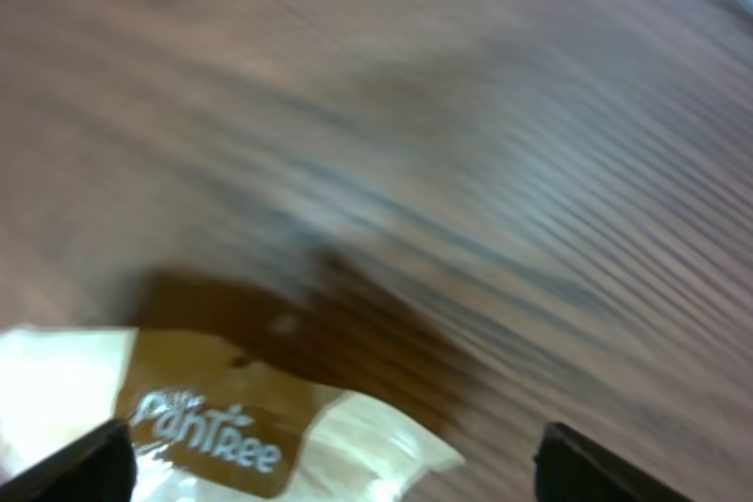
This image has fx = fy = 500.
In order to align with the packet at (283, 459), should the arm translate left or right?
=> left
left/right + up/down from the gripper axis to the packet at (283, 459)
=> left 1.6 cm, down 5.2 cm
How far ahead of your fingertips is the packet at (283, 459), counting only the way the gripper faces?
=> 4.8 cm
